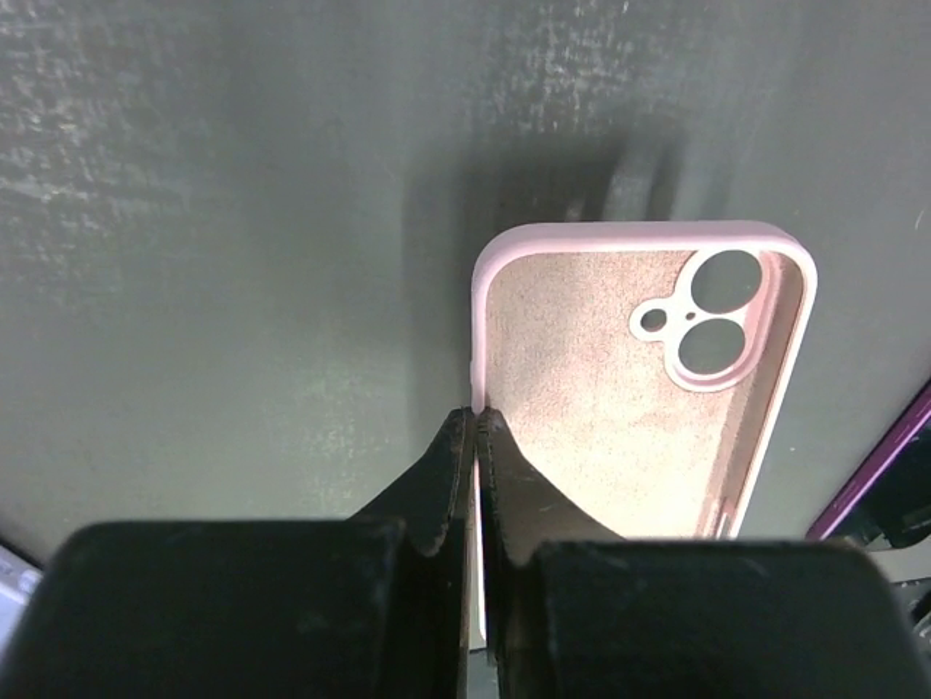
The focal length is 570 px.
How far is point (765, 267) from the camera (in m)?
0.128
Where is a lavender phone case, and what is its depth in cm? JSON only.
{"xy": [904, 425], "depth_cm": 23.4}
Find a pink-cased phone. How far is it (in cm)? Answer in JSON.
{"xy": [650, 433], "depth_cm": 15.5}
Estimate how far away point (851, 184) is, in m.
0.161
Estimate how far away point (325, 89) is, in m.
0.119
